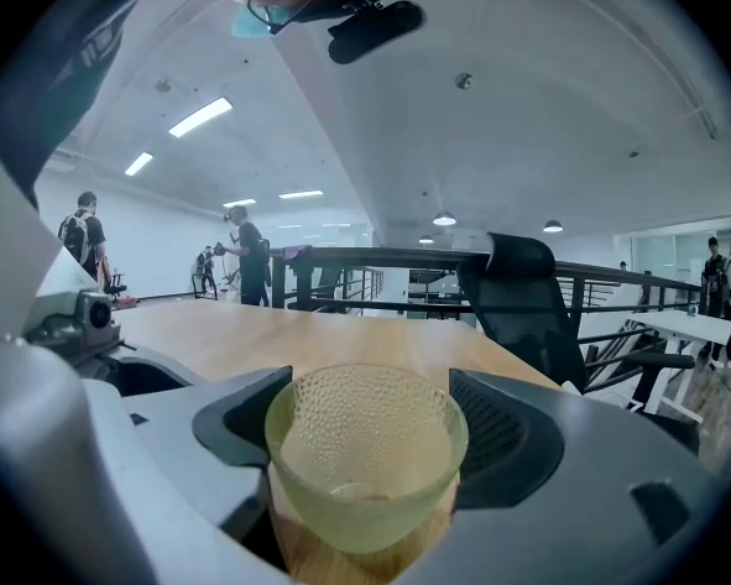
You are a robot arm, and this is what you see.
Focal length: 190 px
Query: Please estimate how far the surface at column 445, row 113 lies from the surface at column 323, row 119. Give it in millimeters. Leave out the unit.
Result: 2012
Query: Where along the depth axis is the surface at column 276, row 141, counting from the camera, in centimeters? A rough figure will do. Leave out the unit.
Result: 288
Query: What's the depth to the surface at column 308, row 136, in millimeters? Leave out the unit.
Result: 2844
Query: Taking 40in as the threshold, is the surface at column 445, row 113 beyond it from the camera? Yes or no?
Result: yes
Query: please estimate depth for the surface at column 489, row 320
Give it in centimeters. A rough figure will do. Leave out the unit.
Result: 50
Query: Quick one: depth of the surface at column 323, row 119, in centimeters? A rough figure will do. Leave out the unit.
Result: 119
